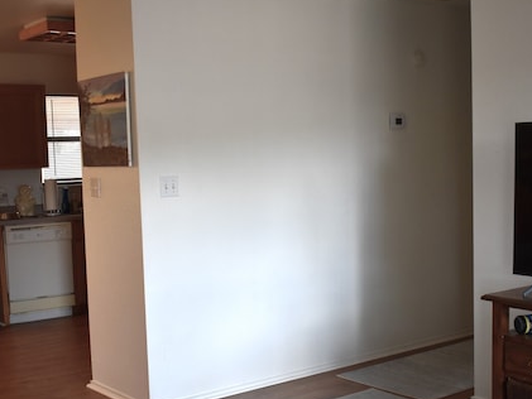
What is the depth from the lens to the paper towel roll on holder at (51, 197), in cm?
725.4
